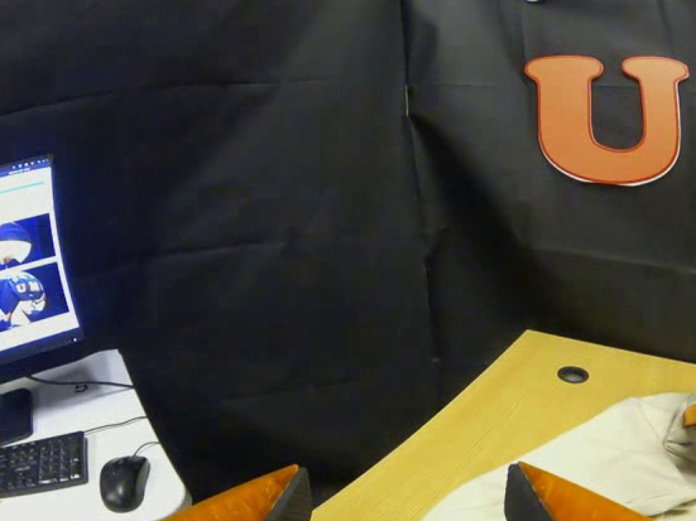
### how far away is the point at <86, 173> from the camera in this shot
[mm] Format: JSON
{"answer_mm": 577}

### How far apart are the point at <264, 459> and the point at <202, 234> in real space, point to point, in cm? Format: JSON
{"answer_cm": 57.1}

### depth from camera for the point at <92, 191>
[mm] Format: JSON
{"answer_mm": 589}

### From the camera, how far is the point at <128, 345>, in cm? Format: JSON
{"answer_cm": 66.2}

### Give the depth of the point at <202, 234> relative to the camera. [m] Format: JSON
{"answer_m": 0.688}

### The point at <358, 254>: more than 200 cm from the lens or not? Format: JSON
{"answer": false}

